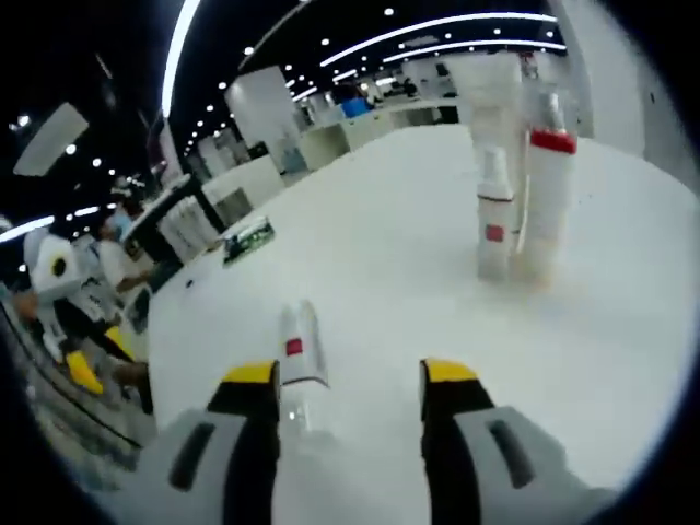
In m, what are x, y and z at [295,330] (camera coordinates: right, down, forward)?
(-0.043, 0.055, 0.172)

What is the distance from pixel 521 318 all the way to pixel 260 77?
5217 mm

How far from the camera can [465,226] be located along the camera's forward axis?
0.246 metres

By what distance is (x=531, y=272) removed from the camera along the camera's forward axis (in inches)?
6.45

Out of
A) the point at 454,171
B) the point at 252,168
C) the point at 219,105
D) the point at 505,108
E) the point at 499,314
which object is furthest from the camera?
the point at 219,105

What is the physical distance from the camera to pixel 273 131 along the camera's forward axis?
12.500ft

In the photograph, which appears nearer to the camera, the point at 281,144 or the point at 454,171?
the point at 454,171

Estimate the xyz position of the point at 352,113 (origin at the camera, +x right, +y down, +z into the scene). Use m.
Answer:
(0.030, -1.938, 2.561)

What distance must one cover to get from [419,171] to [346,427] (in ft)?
1.449

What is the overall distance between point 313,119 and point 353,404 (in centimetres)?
384.1

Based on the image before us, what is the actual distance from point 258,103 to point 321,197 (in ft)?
14.743

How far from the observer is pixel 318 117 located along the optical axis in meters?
3.003

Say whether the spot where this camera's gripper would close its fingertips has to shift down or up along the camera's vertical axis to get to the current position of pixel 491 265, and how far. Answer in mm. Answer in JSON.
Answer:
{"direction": "up", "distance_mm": 52}

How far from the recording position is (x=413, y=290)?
0.663ft

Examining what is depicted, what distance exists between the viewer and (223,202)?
1.700 m

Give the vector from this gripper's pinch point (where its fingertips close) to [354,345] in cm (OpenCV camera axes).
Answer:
(-0.8, 1.3, 5.0)

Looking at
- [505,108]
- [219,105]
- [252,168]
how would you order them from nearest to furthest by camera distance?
1. [505,108]
2. [252,168]
3. [219,105]

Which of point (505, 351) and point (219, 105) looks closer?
point (505, 351)

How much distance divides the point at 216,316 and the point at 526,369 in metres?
0.342

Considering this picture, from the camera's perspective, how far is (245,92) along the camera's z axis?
3.171 meters

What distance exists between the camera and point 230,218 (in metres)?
1.827

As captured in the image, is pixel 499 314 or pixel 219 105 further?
pixel 219 105

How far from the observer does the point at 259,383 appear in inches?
3.18

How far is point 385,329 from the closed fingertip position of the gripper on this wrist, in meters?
0.055

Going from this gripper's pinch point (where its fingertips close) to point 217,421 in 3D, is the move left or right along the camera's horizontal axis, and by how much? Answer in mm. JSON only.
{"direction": "left", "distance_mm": 55}

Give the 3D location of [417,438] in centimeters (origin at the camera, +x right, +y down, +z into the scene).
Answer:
(4.1, 11.0, 10.6)

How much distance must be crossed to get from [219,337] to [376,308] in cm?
19.0
